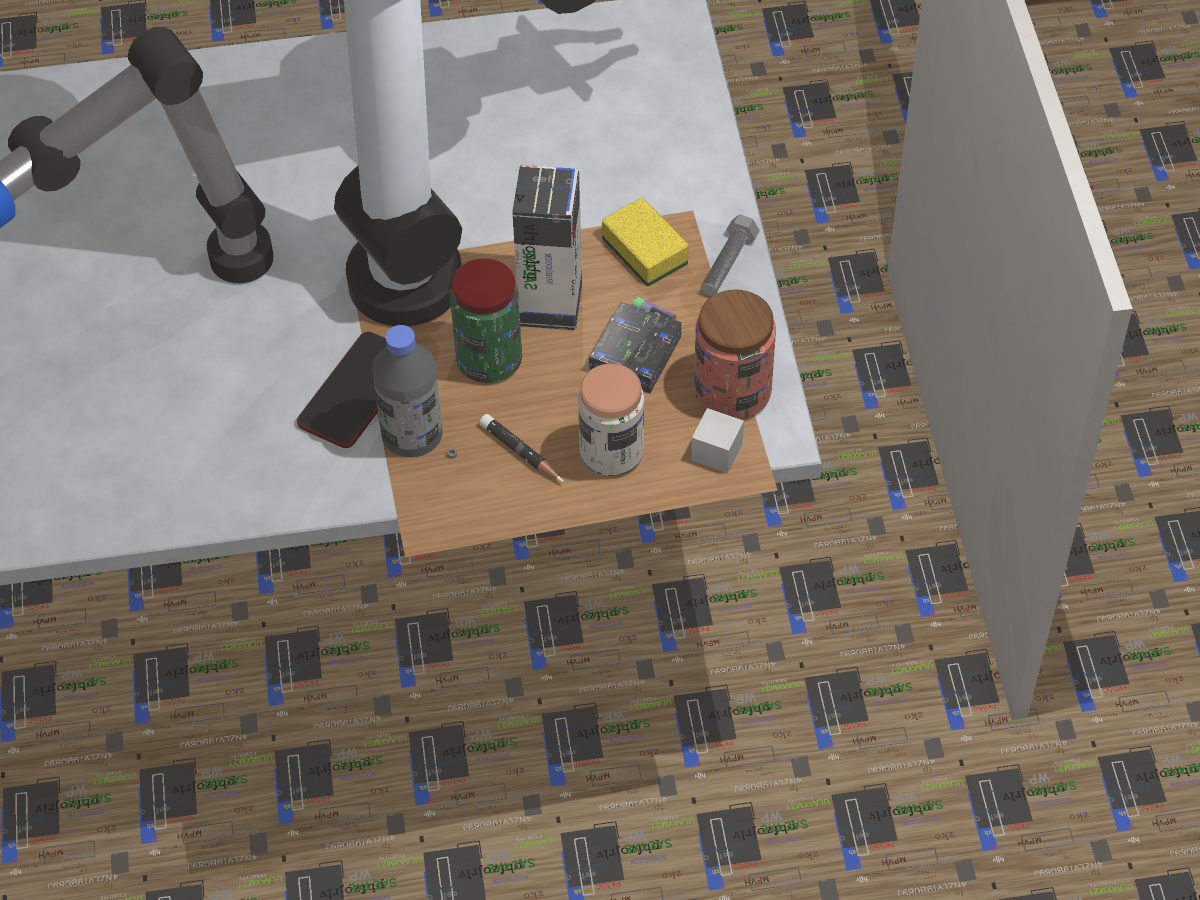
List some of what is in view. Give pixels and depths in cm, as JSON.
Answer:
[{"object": "bottle", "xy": [407, 395], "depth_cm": 263.6}, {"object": "box", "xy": [637, 343], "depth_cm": 277.9}]

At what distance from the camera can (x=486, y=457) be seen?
107.33 inches

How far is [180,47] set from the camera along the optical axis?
2585 millimetres

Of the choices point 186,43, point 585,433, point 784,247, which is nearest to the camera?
point 585,433

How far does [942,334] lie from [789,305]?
34.5 centimetres

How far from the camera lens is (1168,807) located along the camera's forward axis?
3171mm

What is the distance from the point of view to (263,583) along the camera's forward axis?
133.10 inches

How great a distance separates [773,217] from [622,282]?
92.2 cm

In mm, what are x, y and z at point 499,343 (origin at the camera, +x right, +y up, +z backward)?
(-109, 116, -2725)

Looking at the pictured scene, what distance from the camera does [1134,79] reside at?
153.47 inches

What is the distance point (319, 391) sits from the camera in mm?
2770

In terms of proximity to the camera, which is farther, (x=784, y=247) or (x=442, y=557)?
(x=784, y=247)

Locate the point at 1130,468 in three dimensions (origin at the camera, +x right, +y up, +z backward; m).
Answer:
(0.733, -0.026, -3.473)

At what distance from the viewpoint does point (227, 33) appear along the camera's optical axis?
13.054ft

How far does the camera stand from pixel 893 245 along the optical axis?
360.4 centimetres

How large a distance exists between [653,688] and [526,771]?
20.4 centimetres

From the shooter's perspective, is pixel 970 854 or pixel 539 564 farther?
pixel 539 564

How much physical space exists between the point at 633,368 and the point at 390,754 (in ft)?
2.422
